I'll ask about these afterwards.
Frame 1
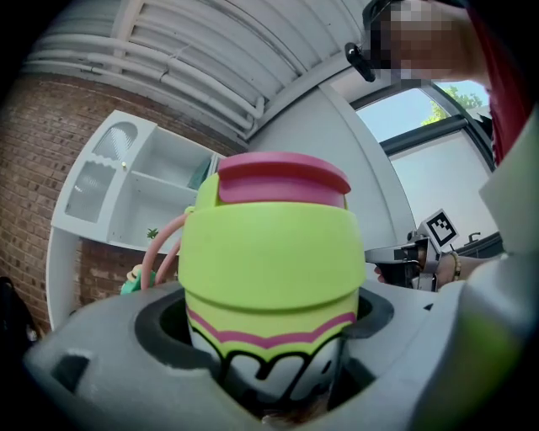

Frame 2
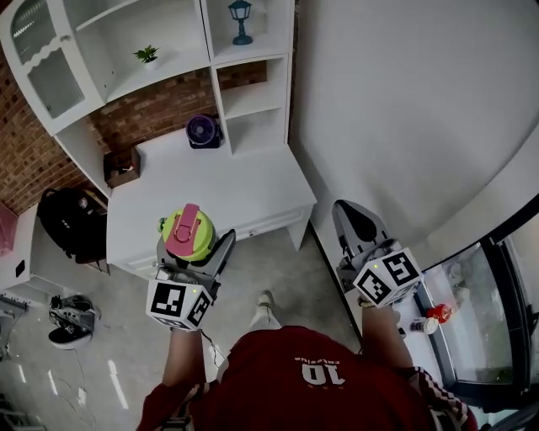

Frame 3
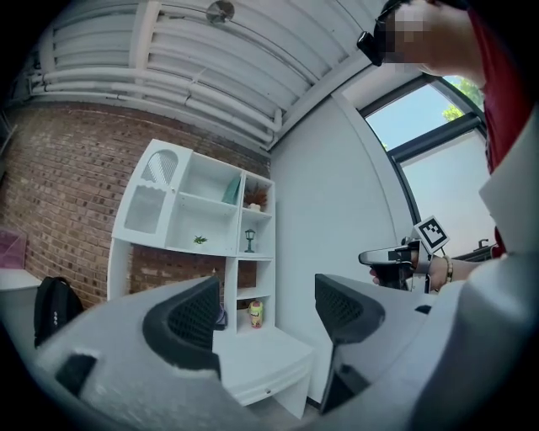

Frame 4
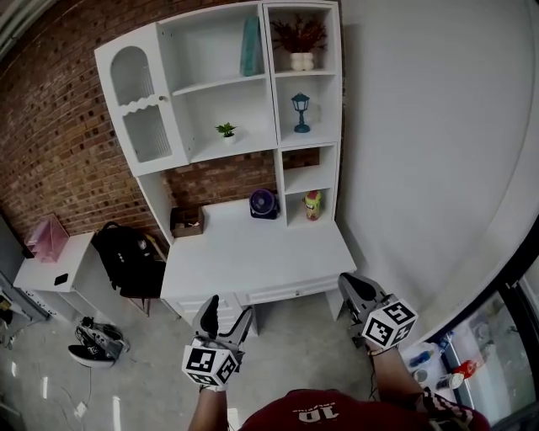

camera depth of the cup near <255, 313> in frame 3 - 71.5 cm
